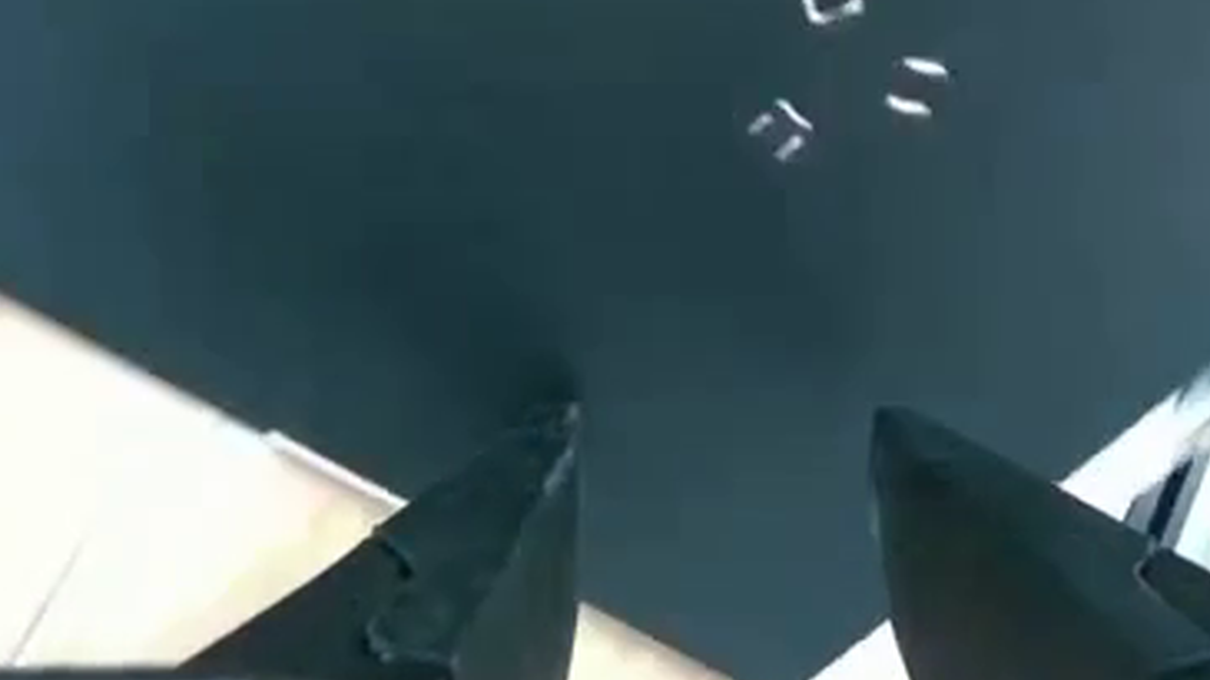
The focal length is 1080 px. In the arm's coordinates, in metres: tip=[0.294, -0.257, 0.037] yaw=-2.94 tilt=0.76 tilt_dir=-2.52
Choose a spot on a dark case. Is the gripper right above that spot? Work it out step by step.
Dark case: at (561, 91)
Where the gripper would land: (600, 422)
Offset right in the picture ≈ -0.011 m
Offset up in the picture ≈ 0.037 m
Picture right, in the arm's axes = (cos(yaw), sin(yaw)) = (cos(-2.94), sin(-2.94)) = (-0.980, -0.200)
Picture up, in the arm's axes = (-sin(yaw), cos(yaw)) = (0.200, -0.980)
Move = offset right * picture right + offset up * picture up = -0.011 * (-0.980, -0.200) + 0.037 * (0.200, -0.980) = (0.018, -0.034) m
Goal = tip + move = (0.294, -0.257) + (0.018, -0.034) = (0.312, -0.291) m
Length of the move = sqrt(0.018^2 + (-0.034)^2) = 0.038 m
Lined up (within 0.02 m)? 0.038 >= 0.02, so no
